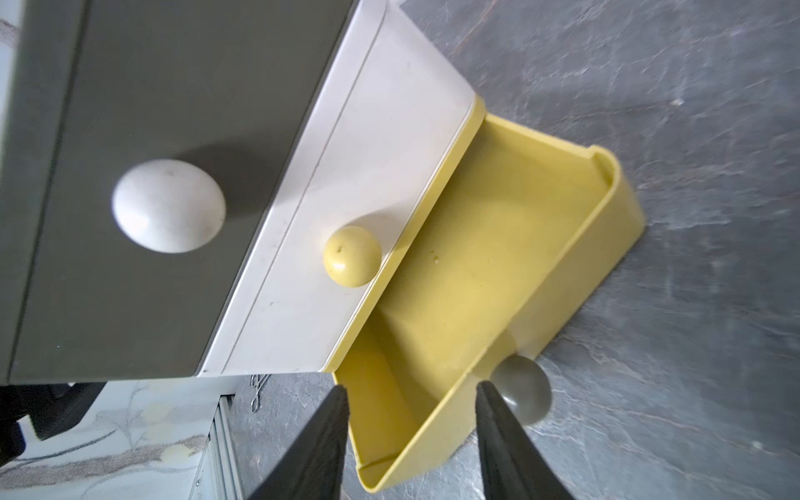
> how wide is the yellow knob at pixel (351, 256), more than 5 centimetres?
no
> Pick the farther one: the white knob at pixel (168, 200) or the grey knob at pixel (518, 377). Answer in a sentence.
Ranking the white knob at pixel (168, 200) and the grey knob at pixel (518, 377) by depth, the farther comes out as the grey knob.
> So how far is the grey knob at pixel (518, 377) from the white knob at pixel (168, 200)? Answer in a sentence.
Measured point to point, the grey knob at pixel (518, 377) and the white knob at pixel (168, 200) are 14.6 centimetres apart.
